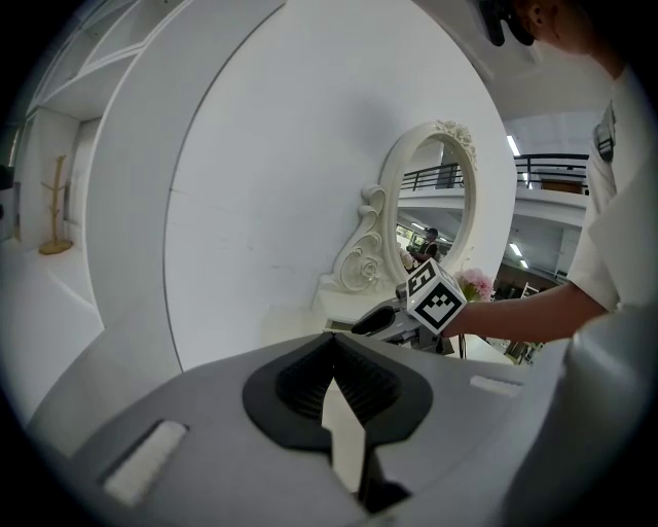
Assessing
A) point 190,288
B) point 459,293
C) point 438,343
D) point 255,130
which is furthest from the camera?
point 190,288

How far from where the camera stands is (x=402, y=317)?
0.232 metres

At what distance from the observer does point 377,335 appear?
0.771 ft

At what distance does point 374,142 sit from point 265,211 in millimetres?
377

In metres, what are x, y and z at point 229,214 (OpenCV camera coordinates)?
(-0.261, -0.124, 0.353)

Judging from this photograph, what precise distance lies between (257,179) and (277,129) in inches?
5.72

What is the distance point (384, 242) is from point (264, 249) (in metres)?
0.342

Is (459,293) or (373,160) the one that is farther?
(373,160)

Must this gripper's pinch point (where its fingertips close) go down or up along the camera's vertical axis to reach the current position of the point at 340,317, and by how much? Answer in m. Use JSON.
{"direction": "down", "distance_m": 0.071}

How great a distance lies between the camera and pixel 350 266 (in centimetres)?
44.3

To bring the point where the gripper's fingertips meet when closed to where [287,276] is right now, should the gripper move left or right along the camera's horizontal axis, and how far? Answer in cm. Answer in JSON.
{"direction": "left", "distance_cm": 13.3}

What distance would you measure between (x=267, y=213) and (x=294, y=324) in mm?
308

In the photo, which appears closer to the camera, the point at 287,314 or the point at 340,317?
the point at 340,317

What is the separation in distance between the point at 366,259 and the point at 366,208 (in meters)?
0.148

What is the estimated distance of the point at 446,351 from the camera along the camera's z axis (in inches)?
8.28

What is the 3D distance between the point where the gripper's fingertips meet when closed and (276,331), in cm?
30.9

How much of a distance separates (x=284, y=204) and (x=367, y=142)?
305 millimetres

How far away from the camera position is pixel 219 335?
42.7cm

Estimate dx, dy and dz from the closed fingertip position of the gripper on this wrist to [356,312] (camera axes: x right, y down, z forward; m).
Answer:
(0.058, 0.073, 0.269)

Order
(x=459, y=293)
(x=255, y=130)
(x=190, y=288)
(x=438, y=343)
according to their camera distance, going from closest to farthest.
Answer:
(x=459, y=293)
(x=438, y=343)
(x=255, y=130)
(x=190, y=288)

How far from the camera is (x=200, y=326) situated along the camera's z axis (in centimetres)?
40.2

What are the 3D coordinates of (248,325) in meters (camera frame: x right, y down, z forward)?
(-0.265, 0.206, 0.448)

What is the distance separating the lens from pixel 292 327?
1.273 ft

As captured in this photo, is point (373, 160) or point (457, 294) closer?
point (457, 294)

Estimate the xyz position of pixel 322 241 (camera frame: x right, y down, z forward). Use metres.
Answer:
(-0.023, -0.060, 0.441)

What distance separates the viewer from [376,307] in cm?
30.1

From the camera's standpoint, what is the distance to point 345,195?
0.420 m
